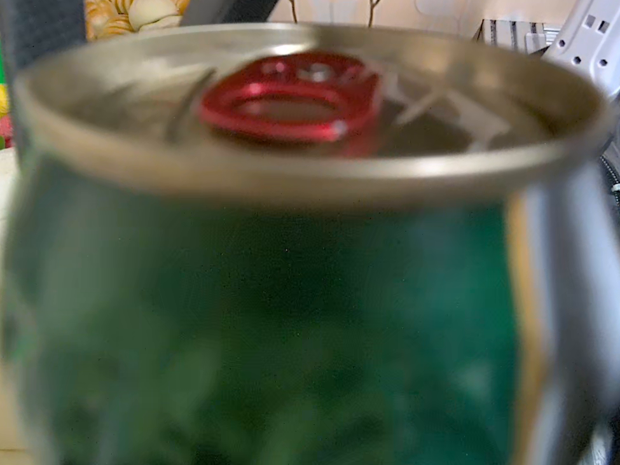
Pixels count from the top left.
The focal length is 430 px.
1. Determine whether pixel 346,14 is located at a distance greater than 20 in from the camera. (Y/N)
Y
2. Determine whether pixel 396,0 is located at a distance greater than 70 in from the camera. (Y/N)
N
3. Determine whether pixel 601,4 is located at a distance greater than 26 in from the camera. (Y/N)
N
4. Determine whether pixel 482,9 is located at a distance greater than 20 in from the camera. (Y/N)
Y
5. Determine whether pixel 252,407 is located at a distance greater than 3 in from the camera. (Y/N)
N
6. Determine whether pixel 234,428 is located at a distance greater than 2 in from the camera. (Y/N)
N
